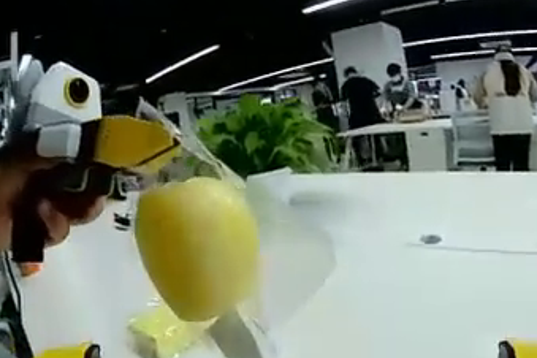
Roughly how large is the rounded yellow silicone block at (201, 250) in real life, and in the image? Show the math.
Actual span ≈ 7.1 cm
Endpoints: (181, 180), (220, 316)
Span in pixels = √((220 - 181)² + (316 - 180)²) = 141 px
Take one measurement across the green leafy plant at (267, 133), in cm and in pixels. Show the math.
Actual span ≈ 17.1 cm
Endpoints: (265, 100), (270, 170)
Span in pixels = √((270 - 265)² + (170 - 100)²) = 70 px
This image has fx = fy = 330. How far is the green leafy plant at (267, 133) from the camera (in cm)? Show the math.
Depth = focal length × actual span / span in pixels = 330 × 17.1 / 70 = 80.6 cm
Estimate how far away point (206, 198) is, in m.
0.156
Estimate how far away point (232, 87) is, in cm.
539.0
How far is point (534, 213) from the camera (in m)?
0.588
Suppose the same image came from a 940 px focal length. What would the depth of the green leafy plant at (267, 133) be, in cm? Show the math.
Depth = focal length × actual span / span in pixels = 940 × 17.1 / 70 = 229.6 cm
